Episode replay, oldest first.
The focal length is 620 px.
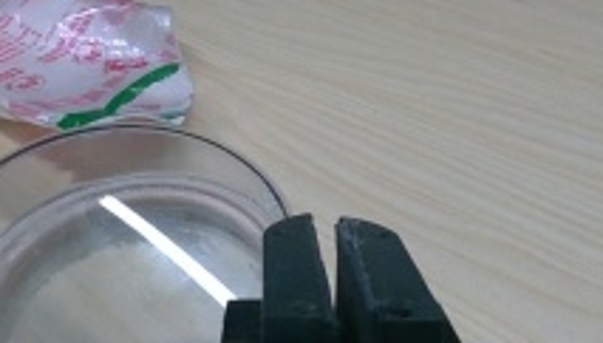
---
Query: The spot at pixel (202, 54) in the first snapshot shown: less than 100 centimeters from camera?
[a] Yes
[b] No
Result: a
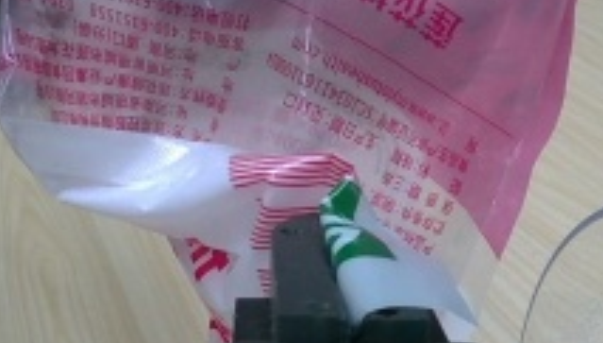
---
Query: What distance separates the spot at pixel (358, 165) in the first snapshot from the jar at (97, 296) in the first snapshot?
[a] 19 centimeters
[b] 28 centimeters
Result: a
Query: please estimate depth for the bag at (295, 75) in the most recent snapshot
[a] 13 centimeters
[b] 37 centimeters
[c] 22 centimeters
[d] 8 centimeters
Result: a
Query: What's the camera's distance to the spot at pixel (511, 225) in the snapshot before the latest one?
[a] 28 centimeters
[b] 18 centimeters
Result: a
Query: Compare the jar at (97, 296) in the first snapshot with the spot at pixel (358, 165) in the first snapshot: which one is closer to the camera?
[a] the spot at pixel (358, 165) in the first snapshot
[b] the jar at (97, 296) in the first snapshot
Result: b
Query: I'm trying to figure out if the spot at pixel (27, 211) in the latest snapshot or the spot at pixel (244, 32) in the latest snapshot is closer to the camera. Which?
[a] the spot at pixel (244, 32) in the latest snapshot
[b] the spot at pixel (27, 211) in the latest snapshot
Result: a
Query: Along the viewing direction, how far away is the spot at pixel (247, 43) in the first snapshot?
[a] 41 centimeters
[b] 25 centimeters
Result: a
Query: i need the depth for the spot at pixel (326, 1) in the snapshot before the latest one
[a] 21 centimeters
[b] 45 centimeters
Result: b
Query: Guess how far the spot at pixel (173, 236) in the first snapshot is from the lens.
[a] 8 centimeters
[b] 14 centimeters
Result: b
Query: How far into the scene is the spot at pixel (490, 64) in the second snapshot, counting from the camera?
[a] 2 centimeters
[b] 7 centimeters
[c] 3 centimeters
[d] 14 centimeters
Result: d
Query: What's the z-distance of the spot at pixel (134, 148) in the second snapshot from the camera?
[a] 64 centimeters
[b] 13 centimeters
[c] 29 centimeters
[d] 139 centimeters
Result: b
